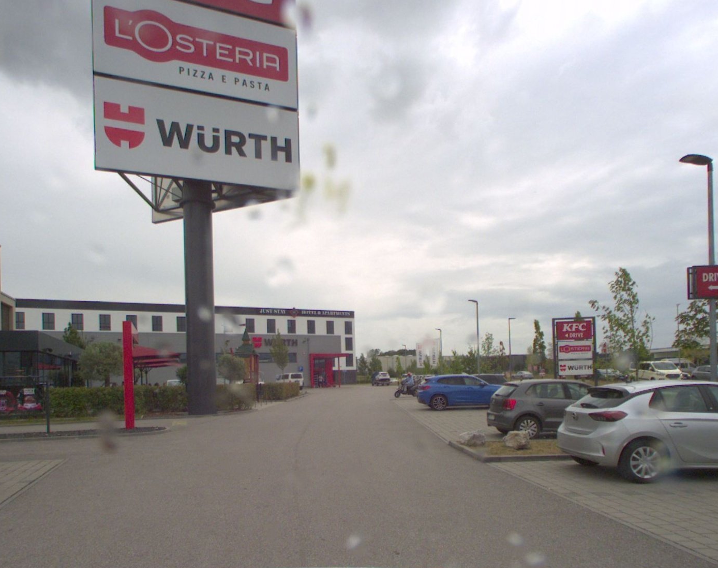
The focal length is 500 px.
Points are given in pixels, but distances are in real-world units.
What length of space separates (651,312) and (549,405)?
39.1ft

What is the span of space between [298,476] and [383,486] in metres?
1.54

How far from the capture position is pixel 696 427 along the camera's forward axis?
724 cm

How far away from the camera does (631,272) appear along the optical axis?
73.0ft

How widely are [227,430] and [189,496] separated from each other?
8.34 meters

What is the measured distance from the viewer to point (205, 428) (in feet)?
48.2

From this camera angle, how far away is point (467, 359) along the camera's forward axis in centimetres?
5454

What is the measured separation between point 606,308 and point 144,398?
20063 mm

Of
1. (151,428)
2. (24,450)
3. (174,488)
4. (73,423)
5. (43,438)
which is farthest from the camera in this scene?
(73,423)

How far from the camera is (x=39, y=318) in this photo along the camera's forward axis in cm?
7359

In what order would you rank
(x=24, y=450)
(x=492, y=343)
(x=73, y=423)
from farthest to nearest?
(x=492, y=343)
(x=73, y=423)
(x=24, y=450)

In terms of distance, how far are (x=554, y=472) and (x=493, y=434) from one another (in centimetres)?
553

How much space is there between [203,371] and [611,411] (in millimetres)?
16389

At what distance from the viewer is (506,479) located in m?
7.17

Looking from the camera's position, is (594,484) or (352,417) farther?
(352,417)

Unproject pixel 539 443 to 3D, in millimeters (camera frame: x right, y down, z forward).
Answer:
(3781, 3341, 10535)

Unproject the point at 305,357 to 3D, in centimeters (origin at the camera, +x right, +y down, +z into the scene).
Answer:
(-701, 920, 6274)

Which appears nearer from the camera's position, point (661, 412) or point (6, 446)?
point (661, 412)

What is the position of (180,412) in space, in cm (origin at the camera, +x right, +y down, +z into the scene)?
(-789, 555, 2091)

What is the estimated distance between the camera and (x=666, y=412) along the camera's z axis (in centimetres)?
734

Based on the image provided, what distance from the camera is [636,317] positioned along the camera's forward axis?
22.2 meters

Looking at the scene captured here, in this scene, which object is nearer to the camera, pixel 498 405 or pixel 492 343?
pixel 498 405

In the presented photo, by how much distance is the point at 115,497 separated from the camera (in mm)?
6091
